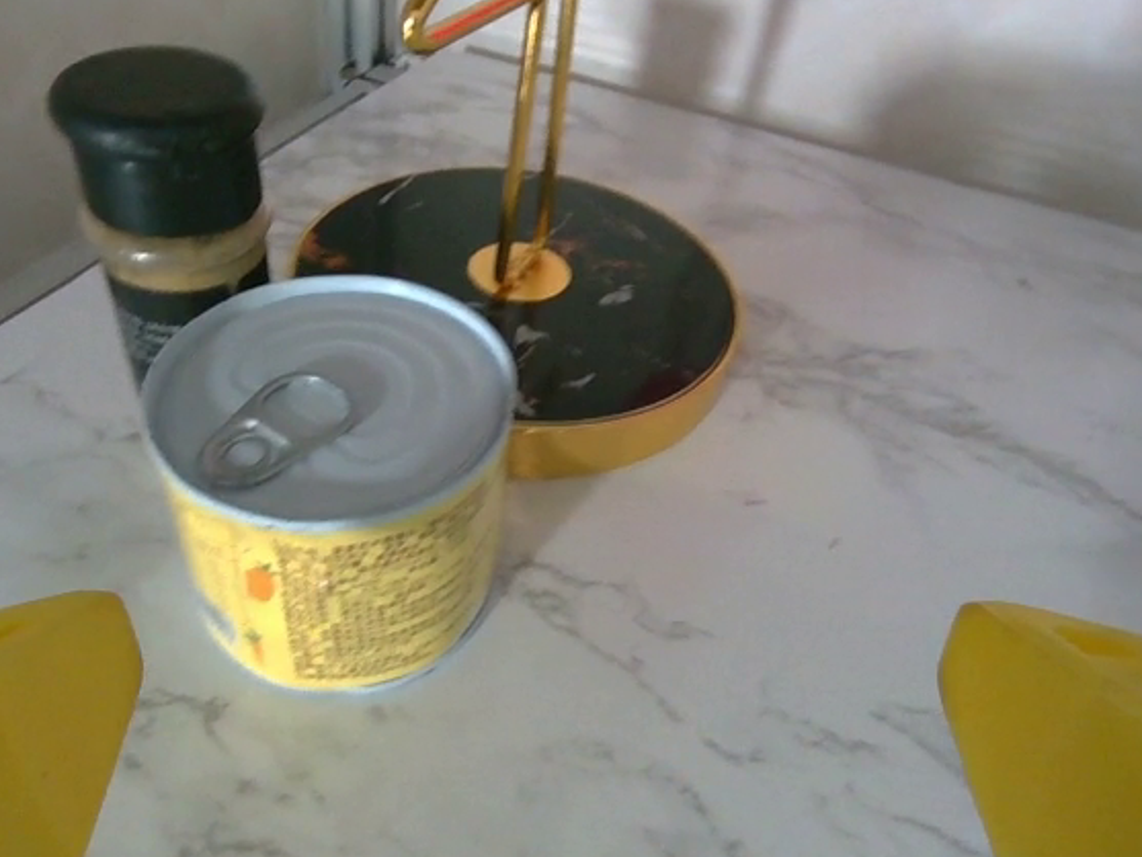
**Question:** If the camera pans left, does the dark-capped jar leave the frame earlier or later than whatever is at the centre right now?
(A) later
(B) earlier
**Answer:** A

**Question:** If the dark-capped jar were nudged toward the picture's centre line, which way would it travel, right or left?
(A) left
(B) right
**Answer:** B

